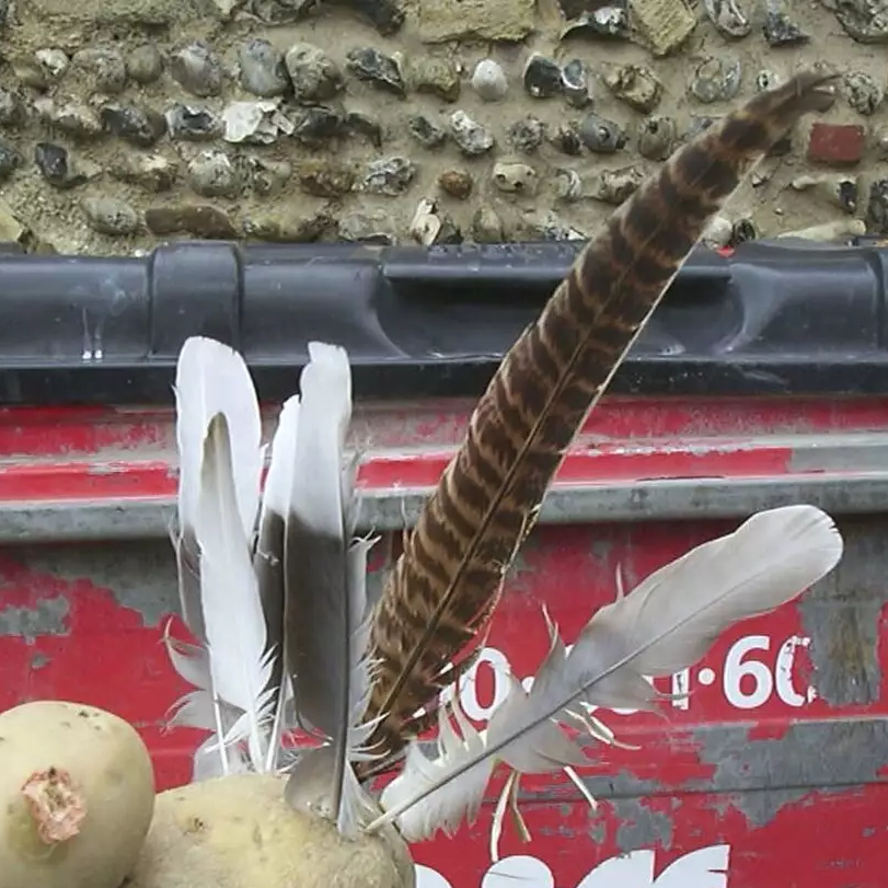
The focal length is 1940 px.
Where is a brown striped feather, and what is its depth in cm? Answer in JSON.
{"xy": [550, 414], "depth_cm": 46.6}
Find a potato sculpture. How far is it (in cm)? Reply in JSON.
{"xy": [331, 676], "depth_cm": 51.6}
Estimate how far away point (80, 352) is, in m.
0.693
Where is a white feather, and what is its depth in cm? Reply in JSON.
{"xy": [324, 591], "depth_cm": 51.1}
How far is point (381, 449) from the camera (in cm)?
70.0
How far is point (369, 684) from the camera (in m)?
0.522
